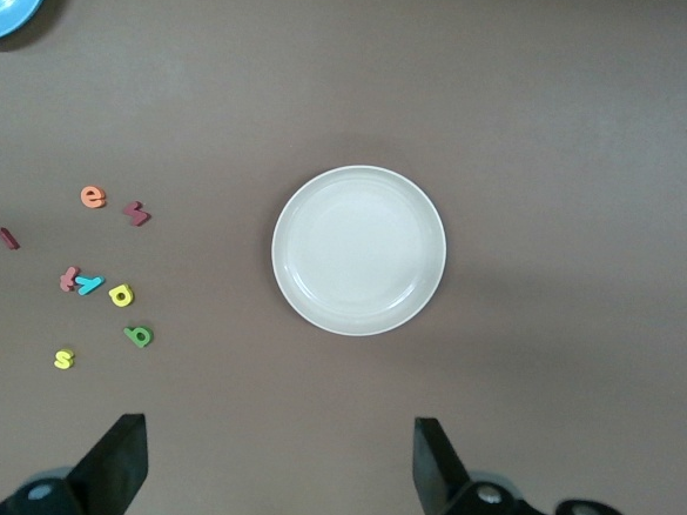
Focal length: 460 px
The side-to-side move that centers the gripper on the beige plate near (359, 252) is 7 centimetres to the right.
The range from the camera to the beige plate near (359, 252) is 54 centimetres.
